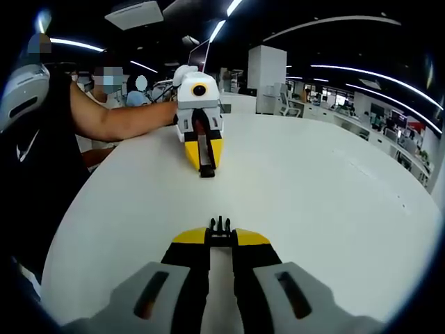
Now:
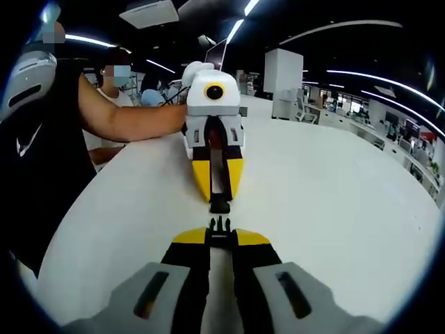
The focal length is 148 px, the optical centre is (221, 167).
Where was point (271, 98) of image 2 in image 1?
[255, 94]
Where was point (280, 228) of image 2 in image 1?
[260, 202]
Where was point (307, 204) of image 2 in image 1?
[285, 183]
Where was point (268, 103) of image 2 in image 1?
[252, 99]
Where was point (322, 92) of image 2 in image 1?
[307, 86]
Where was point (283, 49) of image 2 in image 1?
[266, 46]
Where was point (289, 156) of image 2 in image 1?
[269, 145]
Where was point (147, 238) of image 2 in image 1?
[147, 217]
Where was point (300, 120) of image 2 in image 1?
[284, 115]
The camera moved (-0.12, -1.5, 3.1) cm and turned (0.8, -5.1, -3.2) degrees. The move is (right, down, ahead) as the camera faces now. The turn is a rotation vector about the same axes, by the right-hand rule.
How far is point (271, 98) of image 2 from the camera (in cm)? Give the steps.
Same point in image 1: (255, 94)
Lens distortion: too large to triangulate
Estimated depth: about 423.6 cm
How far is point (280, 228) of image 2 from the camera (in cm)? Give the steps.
Same point in image 1: (260, 202)
Lens distortion: too large to triangulate
Estimated depth: about 13.6 cm
